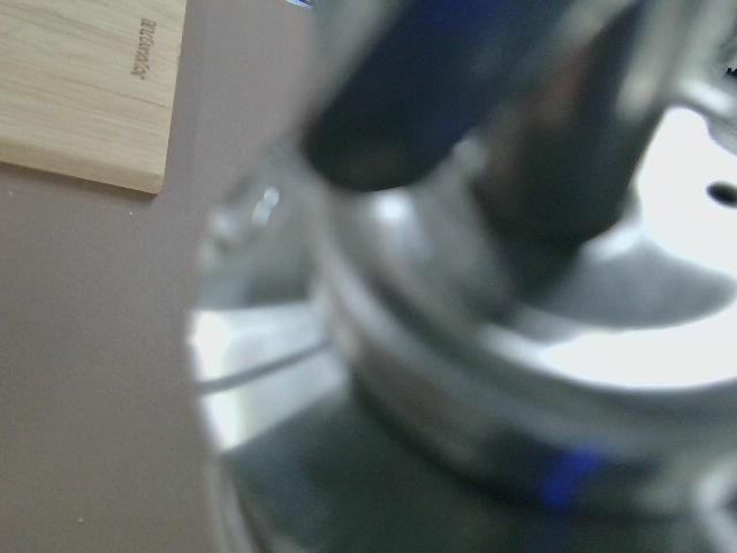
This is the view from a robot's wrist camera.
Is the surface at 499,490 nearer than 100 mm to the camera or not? no
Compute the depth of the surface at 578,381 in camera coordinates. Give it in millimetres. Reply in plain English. The depth is 200 mm.
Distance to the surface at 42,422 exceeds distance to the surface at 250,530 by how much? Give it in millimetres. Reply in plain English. 59 mm farther.
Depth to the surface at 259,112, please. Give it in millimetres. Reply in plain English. Roughly 417 mm.
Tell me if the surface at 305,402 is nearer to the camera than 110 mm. no
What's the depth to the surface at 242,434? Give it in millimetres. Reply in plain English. That's 189 mm.
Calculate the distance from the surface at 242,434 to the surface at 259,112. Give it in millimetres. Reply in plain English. About 296 mm apart.
